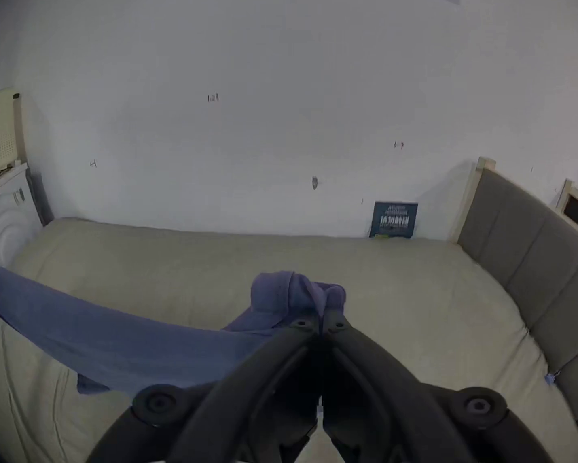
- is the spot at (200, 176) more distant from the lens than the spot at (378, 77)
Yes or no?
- Yes
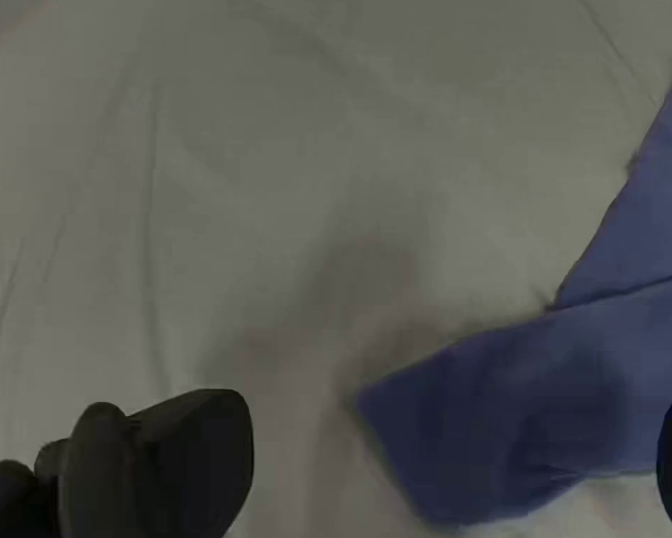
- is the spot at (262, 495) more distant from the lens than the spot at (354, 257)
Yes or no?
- No
